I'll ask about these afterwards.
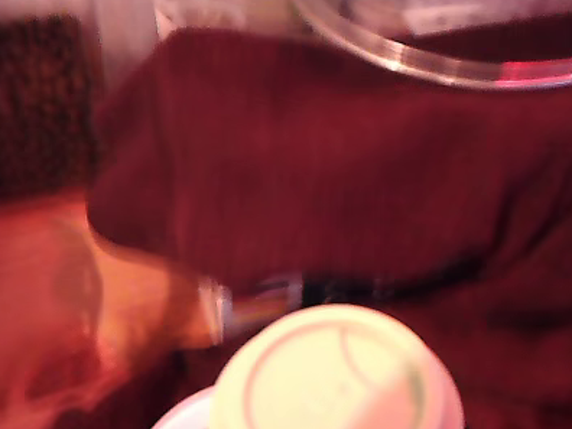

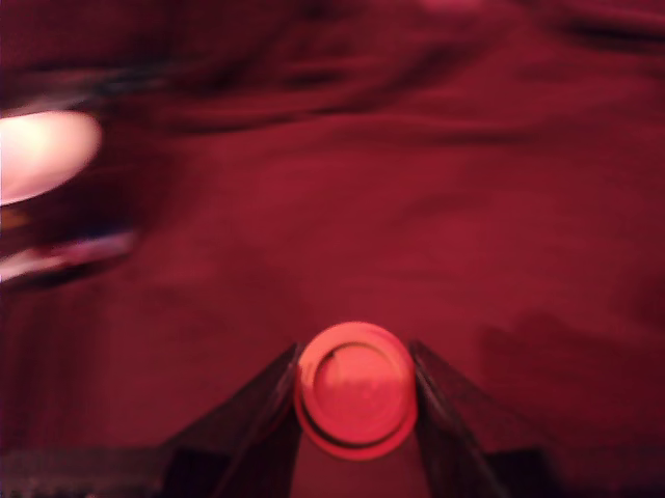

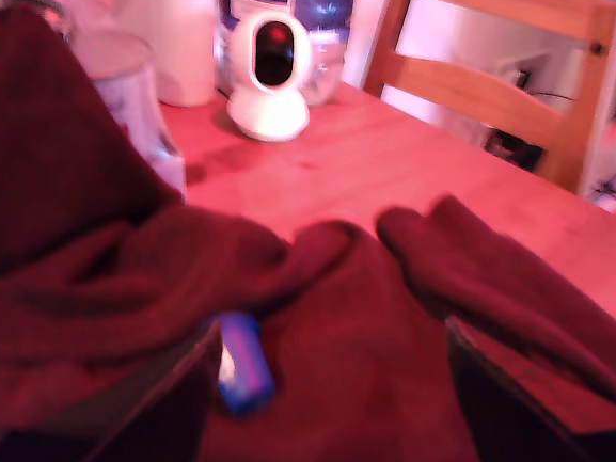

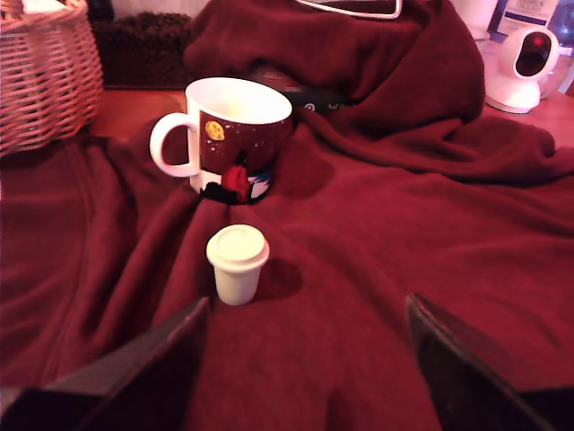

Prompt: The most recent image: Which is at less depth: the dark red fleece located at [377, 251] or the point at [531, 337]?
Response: The point at [531, 337].

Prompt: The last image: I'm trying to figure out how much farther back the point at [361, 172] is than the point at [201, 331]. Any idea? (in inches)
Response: Around 11.0 in.

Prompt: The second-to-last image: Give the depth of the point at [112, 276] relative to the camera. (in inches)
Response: Around 11.2 in.

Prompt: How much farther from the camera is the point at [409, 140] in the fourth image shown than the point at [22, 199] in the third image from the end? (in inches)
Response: 7.5 in.

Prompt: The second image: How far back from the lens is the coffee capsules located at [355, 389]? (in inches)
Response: Around 4.3 in.

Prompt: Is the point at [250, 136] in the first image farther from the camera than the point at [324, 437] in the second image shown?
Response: Yes.

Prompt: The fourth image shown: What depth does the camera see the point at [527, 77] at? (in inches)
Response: Around 23.5 in.

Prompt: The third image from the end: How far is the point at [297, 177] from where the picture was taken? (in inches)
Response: Around 13.2 in.

